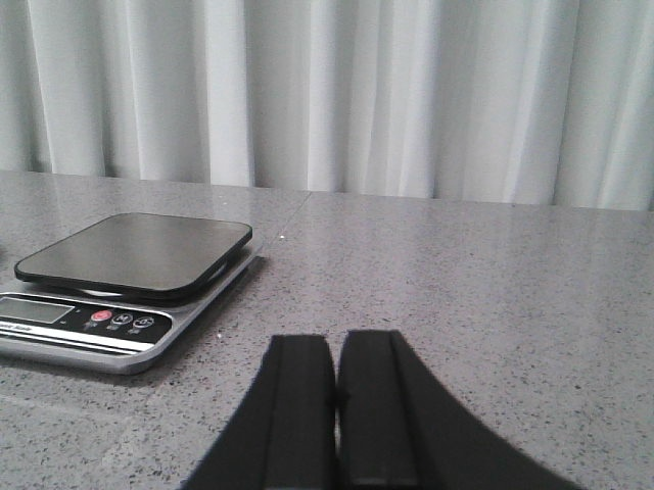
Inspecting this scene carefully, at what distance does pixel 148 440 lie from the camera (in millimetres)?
249

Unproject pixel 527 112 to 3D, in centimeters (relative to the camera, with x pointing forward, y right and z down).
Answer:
(65.2, 26.2, -15.5)

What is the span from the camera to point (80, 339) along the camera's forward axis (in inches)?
11.62

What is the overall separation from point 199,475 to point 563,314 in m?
0.376

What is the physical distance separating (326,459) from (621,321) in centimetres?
38.1

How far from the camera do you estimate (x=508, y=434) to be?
0.259 metres

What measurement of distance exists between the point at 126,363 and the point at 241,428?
231 millimetres

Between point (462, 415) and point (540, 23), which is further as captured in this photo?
point (540, 23)

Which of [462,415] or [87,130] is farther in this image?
[87,130]

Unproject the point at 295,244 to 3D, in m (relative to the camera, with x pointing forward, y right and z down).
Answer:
(0.514, -0.029, 0.012)

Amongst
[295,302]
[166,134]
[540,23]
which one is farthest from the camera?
[166,134]

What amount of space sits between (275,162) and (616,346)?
520 millimetres

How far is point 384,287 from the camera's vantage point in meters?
0.422

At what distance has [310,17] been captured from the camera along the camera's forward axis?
66.8cm

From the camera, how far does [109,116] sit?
2.546 feet

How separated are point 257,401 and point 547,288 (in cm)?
40.1

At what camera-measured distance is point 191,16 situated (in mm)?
714

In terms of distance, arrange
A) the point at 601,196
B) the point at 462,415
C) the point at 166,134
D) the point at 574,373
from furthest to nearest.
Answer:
the point at 166,134
the point at 601,196
the point at 574,373
the point at 462,415

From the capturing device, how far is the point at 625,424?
0.884 feet

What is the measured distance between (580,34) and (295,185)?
0.419 metres

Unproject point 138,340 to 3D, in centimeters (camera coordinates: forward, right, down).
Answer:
(29.4, -10.8, 6.2)

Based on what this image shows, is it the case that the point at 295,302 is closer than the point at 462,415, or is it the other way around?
the point at 462,415

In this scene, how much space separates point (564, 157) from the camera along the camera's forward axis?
68.2cm
